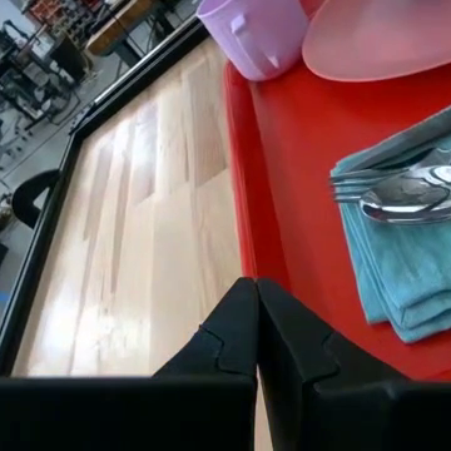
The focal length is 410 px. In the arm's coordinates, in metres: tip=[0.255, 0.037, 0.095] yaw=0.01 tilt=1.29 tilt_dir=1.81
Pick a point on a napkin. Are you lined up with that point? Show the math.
Napkin: pixel (446, 271)
Spot straight below the gripper: (396, 419)
Error right in the image ≈ 0.042 m
Error up in the image ≈ 0.050 m
Image right, in the arm's axes = (cos(yaw), sin(yaw)) = (cos(0.01), sin(0.01)) = (1.000, 0.010)
Image up, in the arm's axes = (-sin(yaw), cos(yaw)) = (-0.010, 1.000)
Move = error right × image right + error up × image up = 0.042 × (1.000, 0.010) + 0.050 × (-0.010, 1.000) = (0.042, 0.050) m
New position = tip + move = (0.255, 0.037) + (0.042, 0.050) = (0.297, 0.087) m
Distance to move = √(0.042² + 0.050²) = 0.065 m
Lined up (within 0.02 m)? 0.065 ≥ 0.02, so no
